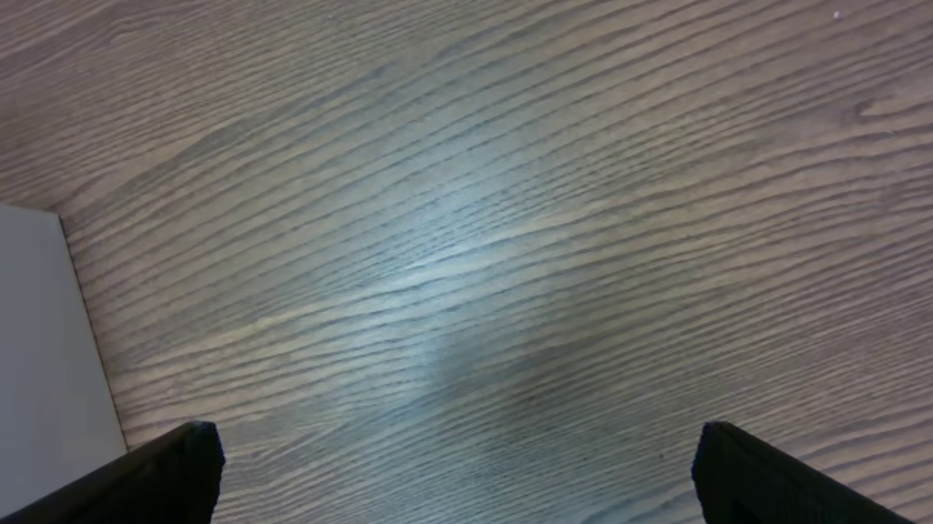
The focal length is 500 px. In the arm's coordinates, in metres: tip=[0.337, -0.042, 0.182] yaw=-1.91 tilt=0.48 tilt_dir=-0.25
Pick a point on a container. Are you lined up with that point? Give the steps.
Container: pixel (25, 348)
Going straight down, the gripper lands at: (468, 345)
Offset right in the image ≈ -0.227 m
Offset up in the image ≈ 0.000 m
Image right, in the arm's axes = (cos(yaw), sin(yaw)) = (cos(-1.91), sin(-1.91)) = (-0.333, -0.943)
Image up, in the arm's axes = (-sin(yaw), cos(yaw)) = (0.943, -0.333)
Move = offset right * image right + offset up * image up = -0.227 * (-0.333, -0.943) + 0.000 * (0.943, -0.333) = (0.076, 0.214) m
Goal = tip + move = (0.337, -0.042) + (0.076, 0.214) = (0.413, 0.172) m
Distance to move = sqrt(0.076^2 + 0.214^2) = 0.227 m
Lined up (within 0.02 m)? 0.227 >= 0.02, so no
